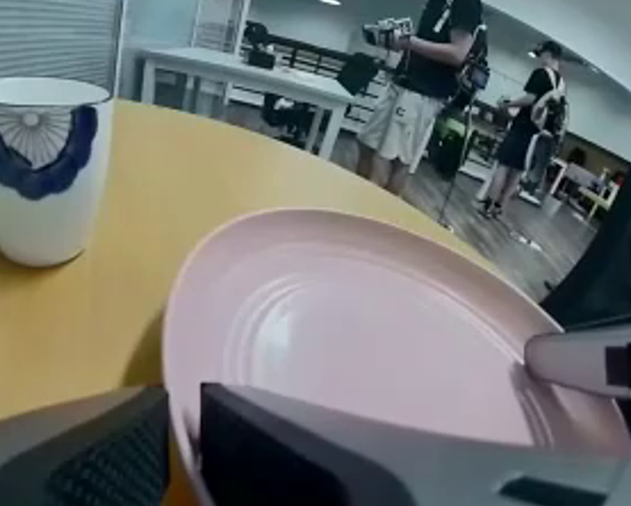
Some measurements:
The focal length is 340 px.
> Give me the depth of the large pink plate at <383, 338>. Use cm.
19.6 centimeters
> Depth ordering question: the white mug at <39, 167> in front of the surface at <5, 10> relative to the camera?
yes
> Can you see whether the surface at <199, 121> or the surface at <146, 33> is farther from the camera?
the surface at <146, 33>
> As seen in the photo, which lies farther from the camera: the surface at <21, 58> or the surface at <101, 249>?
the surface at <21, 58>
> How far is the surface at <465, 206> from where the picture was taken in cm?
347.1 centimeters
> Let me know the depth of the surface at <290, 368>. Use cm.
15.8 centimeters
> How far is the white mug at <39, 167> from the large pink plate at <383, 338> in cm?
19.4 centimeters
